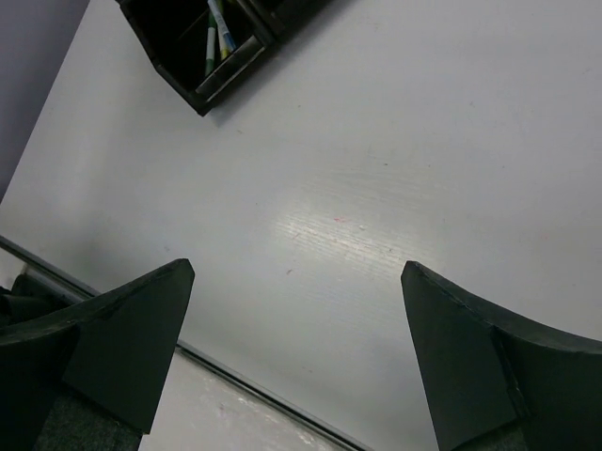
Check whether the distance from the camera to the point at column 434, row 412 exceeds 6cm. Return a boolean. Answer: true
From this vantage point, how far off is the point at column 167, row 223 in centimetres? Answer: 43.9
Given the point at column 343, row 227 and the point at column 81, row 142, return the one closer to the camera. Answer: point at column 343, row 227
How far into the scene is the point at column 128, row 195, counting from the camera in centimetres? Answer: 48.0
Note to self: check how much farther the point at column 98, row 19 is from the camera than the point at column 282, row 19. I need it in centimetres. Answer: 22.5
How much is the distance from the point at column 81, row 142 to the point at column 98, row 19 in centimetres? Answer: 23.2
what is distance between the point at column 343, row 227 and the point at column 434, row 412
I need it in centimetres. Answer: 24.0
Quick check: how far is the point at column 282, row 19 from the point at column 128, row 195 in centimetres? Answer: 29.1
